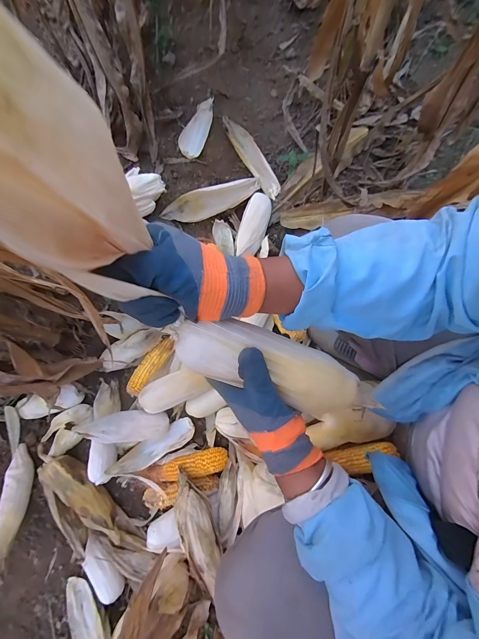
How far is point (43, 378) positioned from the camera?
18.04 inches

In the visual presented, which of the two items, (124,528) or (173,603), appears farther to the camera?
(124,528)

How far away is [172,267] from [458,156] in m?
0.957

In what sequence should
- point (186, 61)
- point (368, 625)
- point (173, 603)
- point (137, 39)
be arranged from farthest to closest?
1. point (186, 61)
2. point (137, 39)
3. point (173, 603)
4. point (368, 625)

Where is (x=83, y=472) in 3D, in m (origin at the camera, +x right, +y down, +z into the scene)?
(-0.347, 0.339, 0.608)

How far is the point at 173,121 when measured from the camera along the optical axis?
81.9 cm

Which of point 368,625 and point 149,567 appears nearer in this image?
point 368,625

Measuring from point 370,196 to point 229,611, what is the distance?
2.840 ft

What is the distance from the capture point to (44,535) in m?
0.628

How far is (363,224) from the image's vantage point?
379 mm

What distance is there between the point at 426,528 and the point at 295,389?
0.632 ft

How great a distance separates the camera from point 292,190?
0.814m

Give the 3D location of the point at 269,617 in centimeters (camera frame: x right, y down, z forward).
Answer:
(2.7, 28.6, 26.5)

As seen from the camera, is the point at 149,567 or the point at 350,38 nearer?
the point at 149,567

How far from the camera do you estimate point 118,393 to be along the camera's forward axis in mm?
678

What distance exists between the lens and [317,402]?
29.7 centimetres

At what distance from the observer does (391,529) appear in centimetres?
29.7

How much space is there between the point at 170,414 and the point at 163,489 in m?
0.158

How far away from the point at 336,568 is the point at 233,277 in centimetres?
27.9

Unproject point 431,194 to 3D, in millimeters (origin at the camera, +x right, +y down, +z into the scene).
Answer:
(311, -202, 495)

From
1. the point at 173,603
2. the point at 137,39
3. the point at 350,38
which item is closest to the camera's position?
the point at 173,603

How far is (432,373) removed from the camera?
0.361 metres

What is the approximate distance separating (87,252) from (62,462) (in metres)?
0.647
